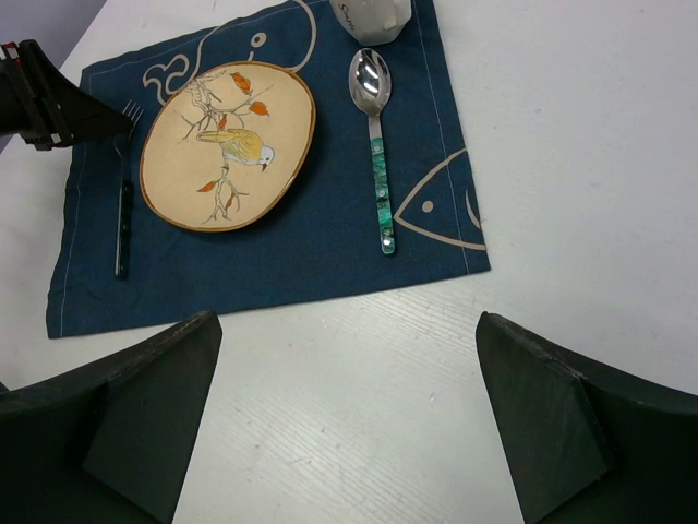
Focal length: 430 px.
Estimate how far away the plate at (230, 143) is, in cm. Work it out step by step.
True size ≈ 19.6 cm
Edge pixels: (185, 228), (267, 63)
Size in the image = √((267 - 185)² + (228 - 63)²) = 184 px
Depth = focal length · true size / size in the image = 430 · 19.6 / 184 = 45.8 cm
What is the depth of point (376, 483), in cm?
32.6
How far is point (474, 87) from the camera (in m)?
0.40
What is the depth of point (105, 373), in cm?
8.9
